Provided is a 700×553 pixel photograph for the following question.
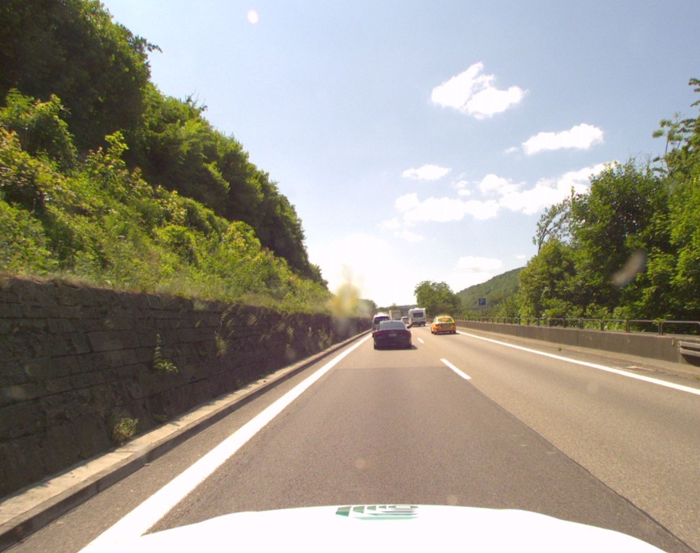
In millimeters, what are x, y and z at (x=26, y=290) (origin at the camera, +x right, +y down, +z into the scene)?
(-3348, 163, 5390)

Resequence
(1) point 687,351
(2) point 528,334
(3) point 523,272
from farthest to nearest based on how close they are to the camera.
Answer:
(3) point 523,272 > (2) point 528,334 > (1) point 687,351

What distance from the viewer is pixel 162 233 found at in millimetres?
17813

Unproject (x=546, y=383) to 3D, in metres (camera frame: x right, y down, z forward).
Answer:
(4.42, 2.38, 11.05)

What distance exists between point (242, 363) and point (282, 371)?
249cm

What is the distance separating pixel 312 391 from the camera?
10.7 m

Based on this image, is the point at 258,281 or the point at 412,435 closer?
the point at 412,435

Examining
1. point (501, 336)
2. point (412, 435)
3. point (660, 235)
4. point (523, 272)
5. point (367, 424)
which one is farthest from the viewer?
point (523, 272)

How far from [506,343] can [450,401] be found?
62.4 feet

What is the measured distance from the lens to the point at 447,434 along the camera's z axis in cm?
639

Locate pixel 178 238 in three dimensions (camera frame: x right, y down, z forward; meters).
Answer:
(-5.45, -1.14, 16.55)

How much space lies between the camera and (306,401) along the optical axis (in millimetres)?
9257

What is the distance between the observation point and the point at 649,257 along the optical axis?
21.7 meters

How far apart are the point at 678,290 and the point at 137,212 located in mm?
19615

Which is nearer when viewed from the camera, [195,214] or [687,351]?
[687,351]

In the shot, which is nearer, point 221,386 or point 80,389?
point 80,389

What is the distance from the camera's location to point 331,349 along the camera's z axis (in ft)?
80.5

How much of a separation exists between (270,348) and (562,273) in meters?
26.7

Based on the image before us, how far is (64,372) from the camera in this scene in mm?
5476

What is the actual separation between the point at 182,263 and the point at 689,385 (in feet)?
44.5

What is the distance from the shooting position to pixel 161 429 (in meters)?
6.57

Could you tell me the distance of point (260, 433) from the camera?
6679 mm

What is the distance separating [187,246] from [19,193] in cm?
715
